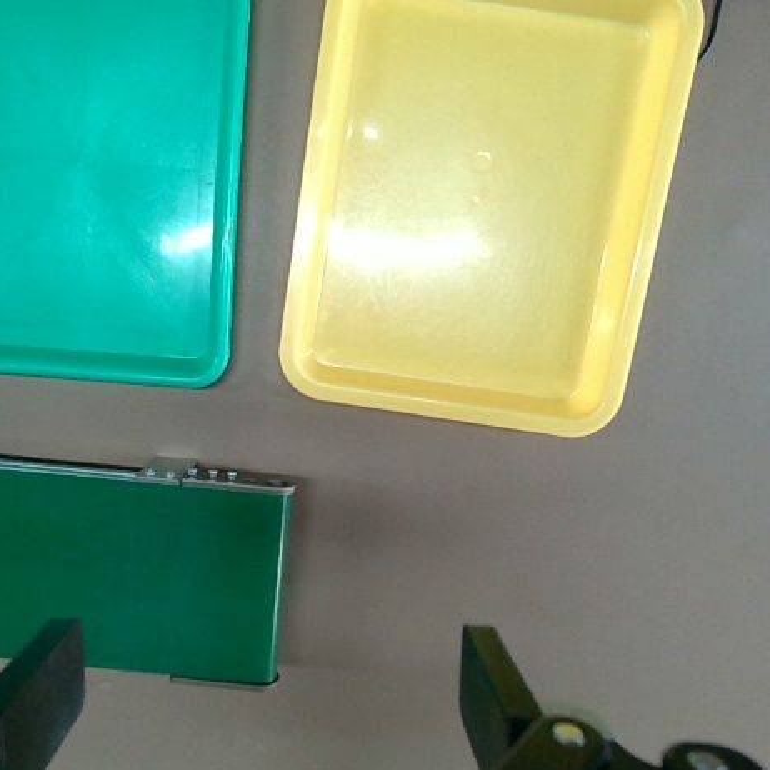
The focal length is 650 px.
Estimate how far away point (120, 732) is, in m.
0.57
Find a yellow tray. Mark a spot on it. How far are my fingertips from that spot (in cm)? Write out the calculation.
Where the fingertips would meet: pixel (278, 637), depth ≈ 16.4 cm
Yellow tray: pixel (492, 149), depth ≈ 49.0 cm
Ahead = object depth − fingertip depth = 49.0 − 16.4 = 32.6 cm
Right of the fingertips ≈ 14.2 cm
Down from the fingertips ≈ -25.4 cm
Total distance = √(ahead² + right² + down²) = √(32.6² + 14.2² + (-25.4)²) = 43.7 cm
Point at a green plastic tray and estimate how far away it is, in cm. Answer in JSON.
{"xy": [74, 129], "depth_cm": 49.7}
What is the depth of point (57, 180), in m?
0.50
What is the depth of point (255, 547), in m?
0.47
